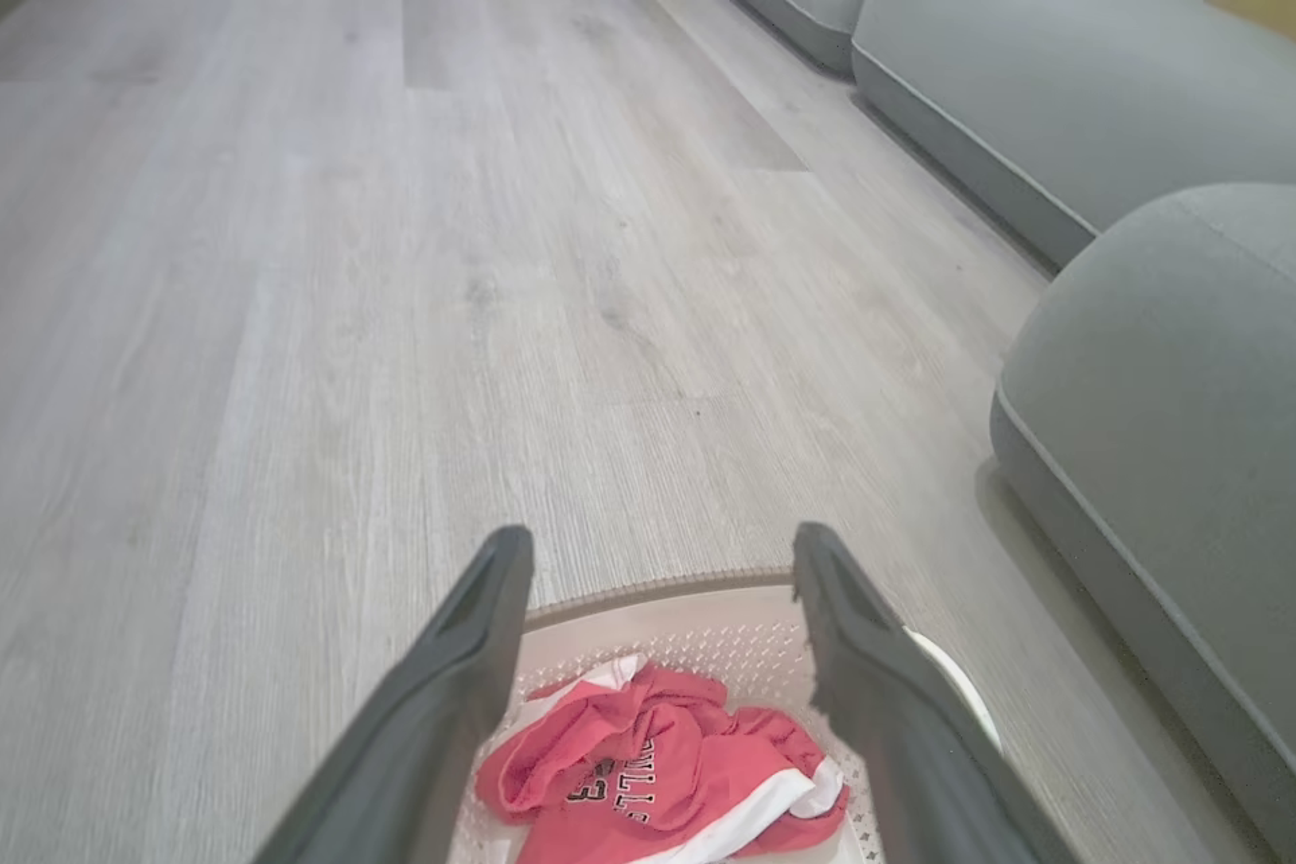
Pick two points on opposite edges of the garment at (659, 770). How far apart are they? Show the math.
Physical size: about 21.1 cm
Edges: (508, 823), (797, 724)
Size in the image = sqrt((797 - 508)^2 + (823 - 724)^2) = 305 px
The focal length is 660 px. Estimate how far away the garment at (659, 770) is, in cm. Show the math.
Depth = focal length * physical size / size in the image = 660 * 21.1 / 305 = 45.7 cm
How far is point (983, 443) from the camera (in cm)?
80.2
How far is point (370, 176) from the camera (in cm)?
102.3
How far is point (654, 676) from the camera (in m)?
0.450
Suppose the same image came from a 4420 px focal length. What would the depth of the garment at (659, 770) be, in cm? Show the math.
Depth = focal length * physical size / size in the image = 4420 * 21.1 / 305 = 305.8 cm
